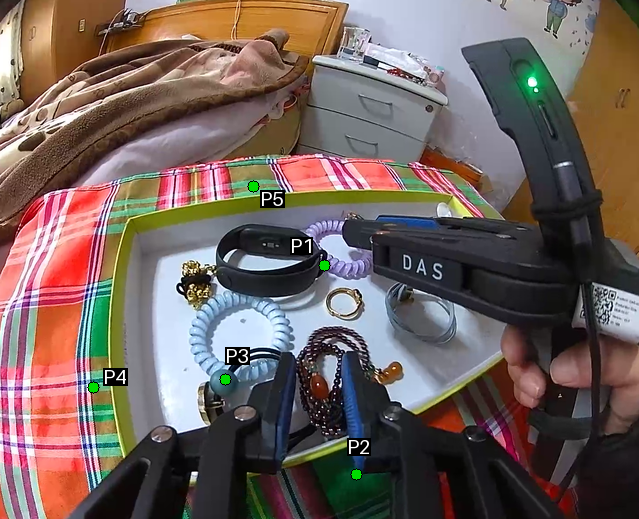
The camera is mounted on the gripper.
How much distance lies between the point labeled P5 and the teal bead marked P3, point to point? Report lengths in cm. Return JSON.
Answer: {"value_cm": 17.0}
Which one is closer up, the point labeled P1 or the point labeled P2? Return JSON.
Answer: {"value": "point labeled P2"}
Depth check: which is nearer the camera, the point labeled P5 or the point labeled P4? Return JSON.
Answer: {"value": "point labeled P4"}
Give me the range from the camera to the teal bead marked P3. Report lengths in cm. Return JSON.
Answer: {"value_cm": 10.7}
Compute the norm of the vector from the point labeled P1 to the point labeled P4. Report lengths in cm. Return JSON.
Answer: {"value_cm": 15.5}
